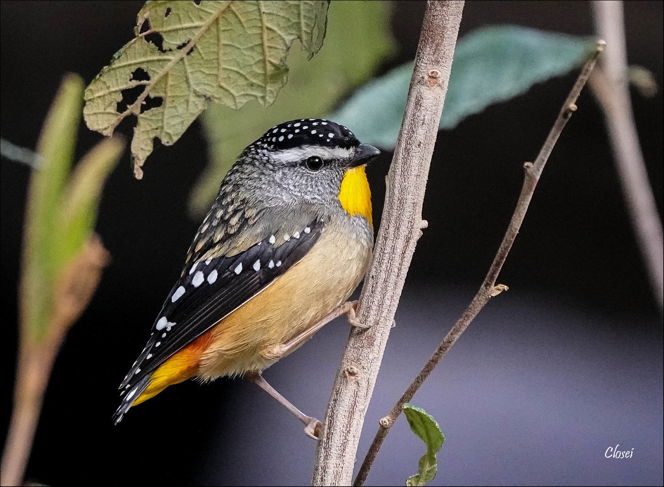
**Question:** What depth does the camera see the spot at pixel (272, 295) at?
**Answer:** 9.1 inches

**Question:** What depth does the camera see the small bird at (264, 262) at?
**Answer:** 9.1 inches

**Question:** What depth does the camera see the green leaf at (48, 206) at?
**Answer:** 8.1 inches

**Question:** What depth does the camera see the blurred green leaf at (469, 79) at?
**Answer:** 8.8 inches

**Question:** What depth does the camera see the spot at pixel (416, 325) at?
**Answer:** 11.5 inches

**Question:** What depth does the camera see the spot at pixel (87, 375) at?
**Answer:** 9.6 inches

